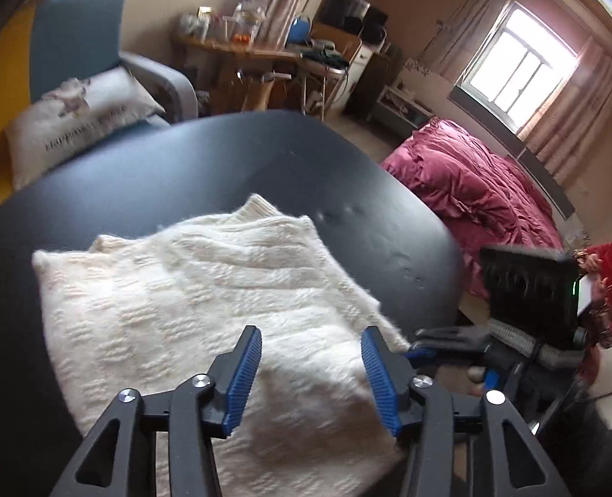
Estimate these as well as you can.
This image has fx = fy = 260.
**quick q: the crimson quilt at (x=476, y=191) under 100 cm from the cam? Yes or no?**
yes

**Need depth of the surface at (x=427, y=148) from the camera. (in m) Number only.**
0.879

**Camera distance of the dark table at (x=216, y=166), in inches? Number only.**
13.7

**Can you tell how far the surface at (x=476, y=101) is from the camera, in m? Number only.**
1.791

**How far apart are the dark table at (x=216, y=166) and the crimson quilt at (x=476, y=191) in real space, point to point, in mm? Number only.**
797

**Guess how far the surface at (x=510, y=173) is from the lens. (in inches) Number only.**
62.1

